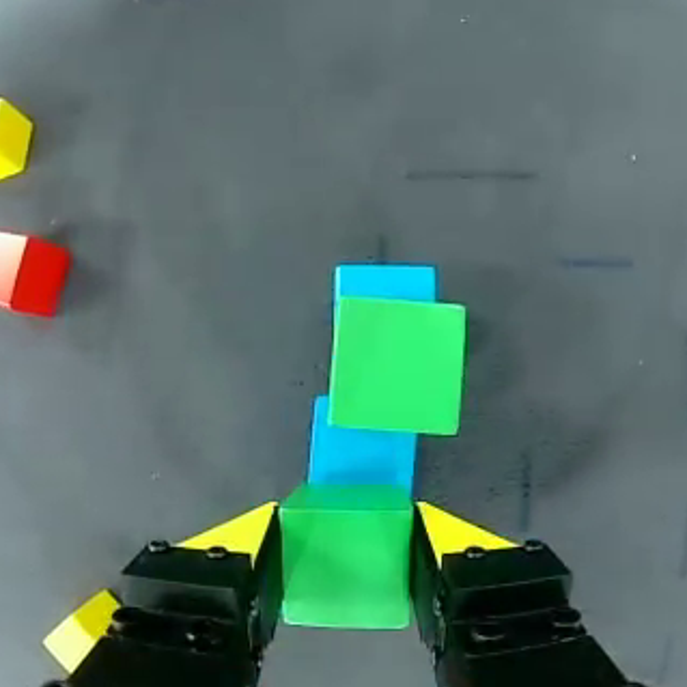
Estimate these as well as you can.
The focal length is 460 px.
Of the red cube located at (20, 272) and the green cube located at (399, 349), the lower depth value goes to the green cube.
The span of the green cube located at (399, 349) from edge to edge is 1.2 in.
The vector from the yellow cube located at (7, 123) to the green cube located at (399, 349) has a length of 8.6 in.
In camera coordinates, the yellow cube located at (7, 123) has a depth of 5.9 in.
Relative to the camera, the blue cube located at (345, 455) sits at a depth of 4.9 in.
